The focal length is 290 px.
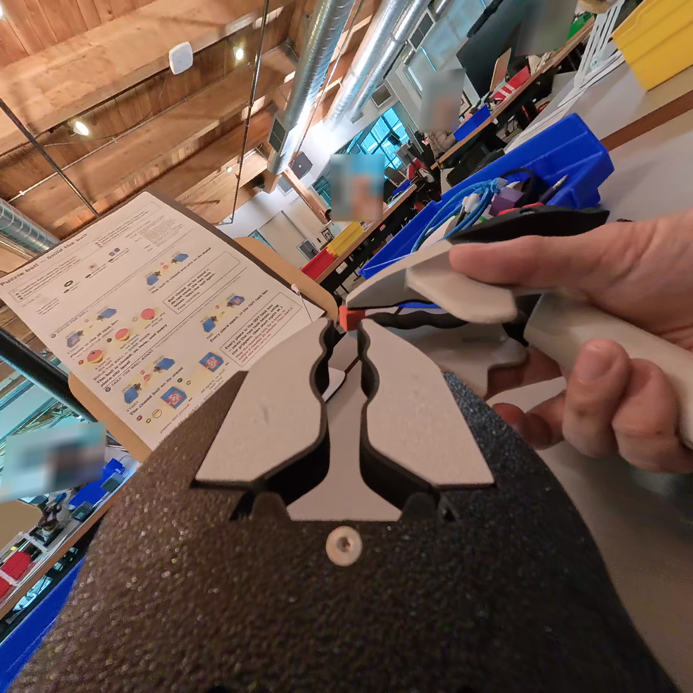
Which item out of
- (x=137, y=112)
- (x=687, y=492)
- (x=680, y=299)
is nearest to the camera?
(x=680, y=299)

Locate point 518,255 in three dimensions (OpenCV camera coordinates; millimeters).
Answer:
(67, -36, 113)

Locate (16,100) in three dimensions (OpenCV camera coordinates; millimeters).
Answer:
(-2595, -1929, 2283)

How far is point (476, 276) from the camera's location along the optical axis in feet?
0.402

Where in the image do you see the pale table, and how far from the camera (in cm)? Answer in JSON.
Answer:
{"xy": [637, 161], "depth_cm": 35.3}

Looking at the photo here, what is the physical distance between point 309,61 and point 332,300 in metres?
4.953

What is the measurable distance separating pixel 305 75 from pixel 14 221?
150.11 inches

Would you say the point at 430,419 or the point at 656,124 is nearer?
the point at 430,419

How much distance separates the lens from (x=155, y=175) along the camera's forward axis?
15.344 feet

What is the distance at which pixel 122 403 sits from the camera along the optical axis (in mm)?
376

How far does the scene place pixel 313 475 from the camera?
7.2 cm

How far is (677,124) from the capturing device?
0.354 m

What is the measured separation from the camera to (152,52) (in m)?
2.658

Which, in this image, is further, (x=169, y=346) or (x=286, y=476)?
(x=169, y=346)

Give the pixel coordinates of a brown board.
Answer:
[108,417]

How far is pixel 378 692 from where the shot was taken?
0.036 metres

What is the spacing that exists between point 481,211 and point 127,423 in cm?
51.9

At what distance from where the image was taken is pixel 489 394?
0.479 ft

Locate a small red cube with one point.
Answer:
[350, 318]

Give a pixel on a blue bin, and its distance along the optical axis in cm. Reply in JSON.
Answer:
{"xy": [525, 195], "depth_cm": 34.6}

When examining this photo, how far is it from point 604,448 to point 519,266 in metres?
0.074
